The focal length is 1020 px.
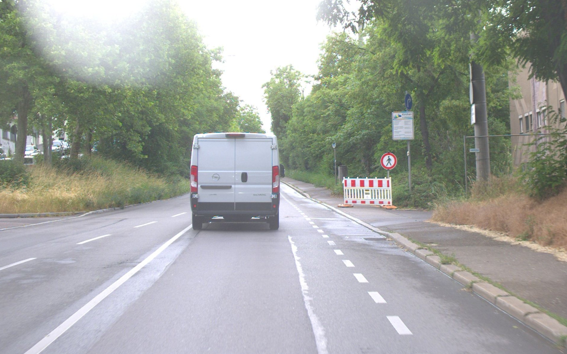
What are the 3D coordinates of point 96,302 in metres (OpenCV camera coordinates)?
(-2.01, 1.35, 11.06)

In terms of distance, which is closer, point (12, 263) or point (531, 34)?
point (12, 263)

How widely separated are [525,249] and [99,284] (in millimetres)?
6830

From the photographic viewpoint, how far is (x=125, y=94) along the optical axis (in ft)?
126

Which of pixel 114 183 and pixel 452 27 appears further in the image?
pixel 114 183

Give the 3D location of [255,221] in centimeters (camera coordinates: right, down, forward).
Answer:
(-64, 100, 2330)

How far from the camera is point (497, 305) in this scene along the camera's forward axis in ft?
35.6

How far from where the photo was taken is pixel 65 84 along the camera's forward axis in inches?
1661

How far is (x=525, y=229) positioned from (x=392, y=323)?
8.78 metres

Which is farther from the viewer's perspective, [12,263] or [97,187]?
[97,187]

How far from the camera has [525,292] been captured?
1126 centimetres

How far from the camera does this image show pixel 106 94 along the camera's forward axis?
42.6 m

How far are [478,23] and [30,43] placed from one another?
82.8 feet

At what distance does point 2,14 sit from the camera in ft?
128

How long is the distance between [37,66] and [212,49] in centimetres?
2356

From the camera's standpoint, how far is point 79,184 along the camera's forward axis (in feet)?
126

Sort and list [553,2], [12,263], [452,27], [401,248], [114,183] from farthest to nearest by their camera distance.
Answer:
[114,183] > [452,27] > [553,2] > [401,248] > [12,263]

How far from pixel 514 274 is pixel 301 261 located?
3.92 metres

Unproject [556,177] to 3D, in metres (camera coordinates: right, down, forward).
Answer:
(5.16, 0.00, 19.36)

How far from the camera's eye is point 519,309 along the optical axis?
10.1m

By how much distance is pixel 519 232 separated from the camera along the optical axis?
18349mm

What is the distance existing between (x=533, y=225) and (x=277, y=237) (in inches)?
207

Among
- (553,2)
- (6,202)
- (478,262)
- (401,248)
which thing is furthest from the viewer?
(6,202)
